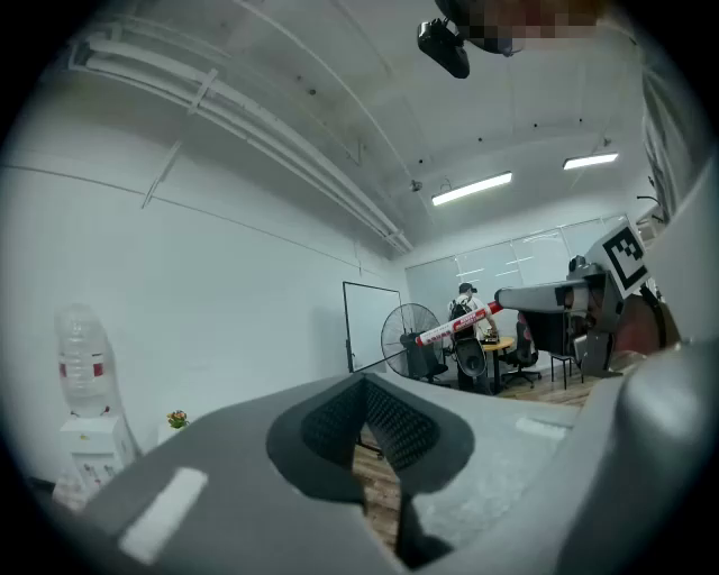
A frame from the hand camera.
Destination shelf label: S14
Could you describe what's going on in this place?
This is a wide fisheye view of a white-walled room with exposed pipes along the ceiling and bright strip lights. A gripper fills the foreground, with a second device holding a pen-like object on the right. Further back, a person stands near a table, office chairs, a large fan and a whiteboard.
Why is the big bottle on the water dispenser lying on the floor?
It isn't on the floor; the bottle is sitting upside down on top of the dispenser.
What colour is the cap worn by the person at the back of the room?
The cap is black.
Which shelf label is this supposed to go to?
It should go to the shelf labelled S14.
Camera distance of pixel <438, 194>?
2.0 meters
